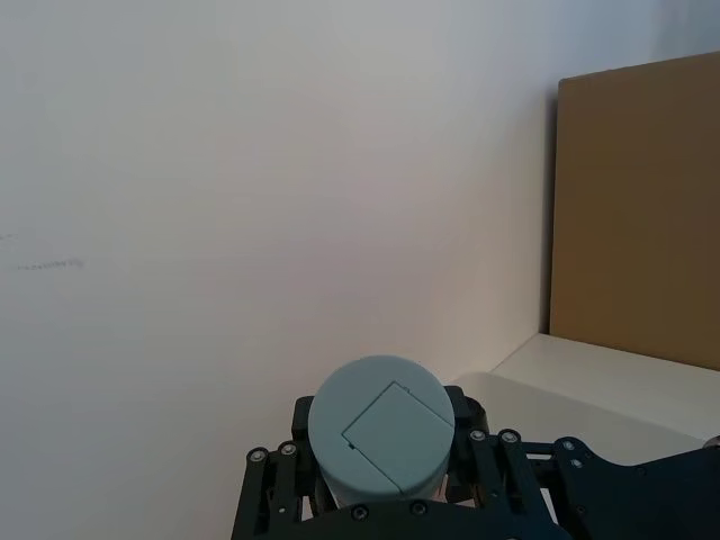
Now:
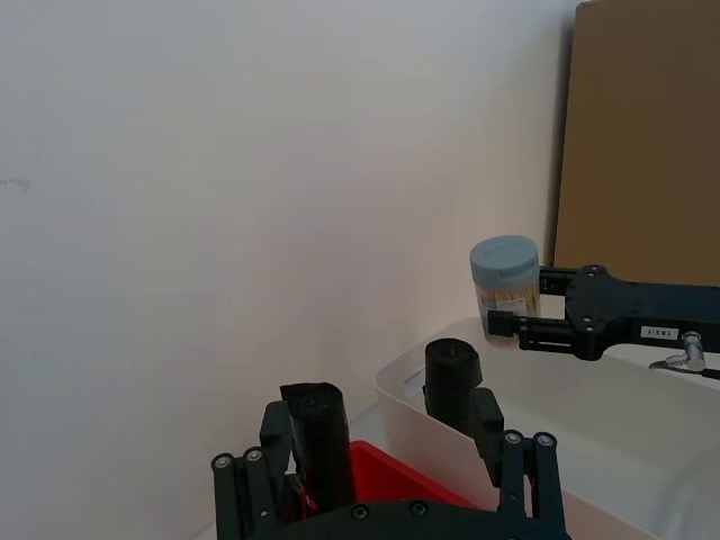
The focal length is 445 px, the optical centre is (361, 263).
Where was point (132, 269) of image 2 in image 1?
[165, 337]
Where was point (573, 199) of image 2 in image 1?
[565, 254]
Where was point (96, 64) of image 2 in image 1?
[144, 159]
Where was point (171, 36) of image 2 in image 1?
[207, 131]
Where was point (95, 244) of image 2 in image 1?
[134, 316]
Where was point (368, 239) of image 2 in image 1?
[376, 299]
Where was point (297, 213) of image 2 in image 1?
[312, 279]
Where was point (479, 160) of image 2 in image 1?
[477, 221]
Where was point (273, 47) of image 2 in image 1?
[294, 134]
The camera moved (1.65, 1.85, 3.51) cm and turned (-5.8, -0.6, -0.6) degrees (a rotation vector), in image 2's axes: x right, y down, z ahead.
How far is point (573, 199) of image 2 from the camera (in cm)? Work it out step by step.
Match in image 1: (565, 254)
Lens distortion: small
With the camera's turn undone = (565, 254) rotated by (5.8, 0.6, 0.6) degrees = (572, 211)
Parallax in y = 211 - 199 = 12 px
Pixels from centre = 211 - 263 = -52 px
Depth = (focal length * move down - pixels from centre * move ahead) / parallax = (445 * 1.85 - (-52) * 3.51) / 12 = (823.25 - (-182.52)) / 12 = 1005.77 / 12 = 83.8 cm
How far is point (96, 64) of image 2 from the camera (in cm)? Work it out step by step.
Match in image 1: (144, 159)
Lens distortion: small
With the camera's turn undone = (144, 159) rotated by (5.8, 0.6, 0.6) degrees = (145, 109)
Parallax in x = 145 - 96 = 49 px
Pixels from centre = 145 - 361 = -216 px
Depth = (focal length * move right - pixels from centre * move ahead) / parallax = (445 * 1.65 - (-216) * 3.51) / 49 = (734.25 - (-758.16)) / 49 = 1492.41 / 49 = 30.5 cm
